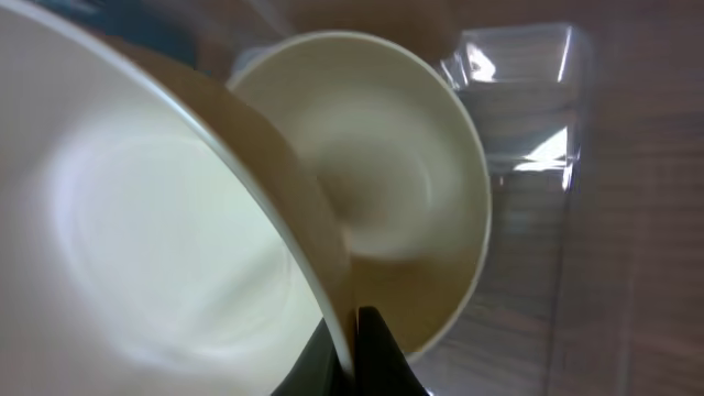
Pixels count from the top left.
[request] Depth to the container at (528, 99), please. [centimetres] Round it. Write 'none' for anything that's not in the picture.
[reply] 20 centimeters
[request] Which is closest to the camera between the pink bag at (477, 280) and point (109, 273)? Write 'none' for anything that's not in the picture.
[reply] none
